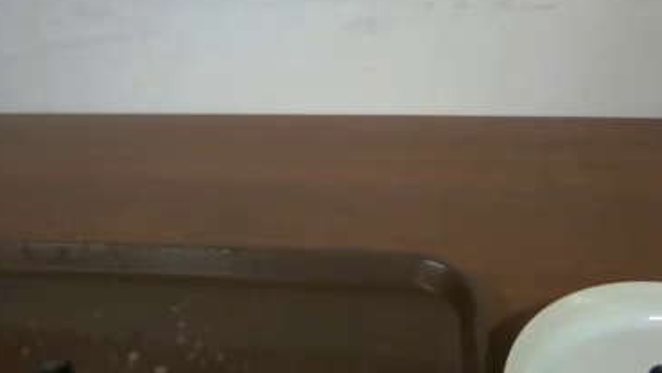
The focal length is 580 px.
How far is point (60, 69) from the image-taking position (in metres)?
0.67

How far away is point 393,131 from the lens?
1.957 ft

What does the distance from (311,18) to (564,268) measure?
14.01 inches

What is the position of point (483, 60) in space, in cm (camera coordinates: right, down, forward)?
(15.7, -13.0, 58.9)

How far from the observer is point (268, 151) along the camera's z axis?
577 millimetres

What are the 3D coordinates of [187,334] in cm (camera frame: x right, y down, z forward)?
(-8.6, 8.9, 35.6)

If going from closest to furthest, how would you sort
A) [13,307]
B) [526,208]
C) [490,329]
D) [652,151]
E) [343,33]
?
[490,329], [13,307], [526,208], [652,151], [343,33]

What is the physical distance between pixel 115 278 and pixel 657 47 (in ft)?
1.75

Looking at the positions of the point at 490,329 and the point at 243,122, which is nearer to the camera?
the point at 490,329

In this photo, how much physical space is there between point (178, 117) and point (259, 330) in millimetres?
379

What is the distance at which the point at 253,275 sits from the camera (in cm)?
40.0

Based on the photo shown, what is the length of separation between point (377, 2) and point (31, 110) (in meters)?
0.43

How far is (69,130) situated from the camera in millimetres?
655

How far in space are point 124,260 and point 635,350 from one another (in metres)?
0.33

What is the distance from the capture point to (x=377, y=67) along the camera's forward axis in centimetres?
61.1

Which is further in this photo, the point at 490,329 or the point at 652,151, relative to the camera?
the point at 652,151

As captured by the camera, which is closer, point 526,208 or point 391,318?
point 391,318

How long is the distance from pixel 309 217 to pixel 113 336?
0.555 feet

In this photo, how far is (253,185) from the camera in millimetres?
516

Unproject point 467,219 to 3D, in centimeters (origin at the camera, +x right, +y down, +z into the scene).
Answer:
(10.6, 2.6, 44.7)

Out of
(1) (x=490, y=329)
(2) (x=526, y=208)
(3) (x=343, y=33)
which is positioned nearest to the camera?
(1) (x=490, y=329)

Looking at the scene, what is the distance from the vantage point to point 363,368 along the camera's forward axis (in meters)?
0.32

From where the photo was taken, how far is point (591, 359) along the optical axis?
30.3cm
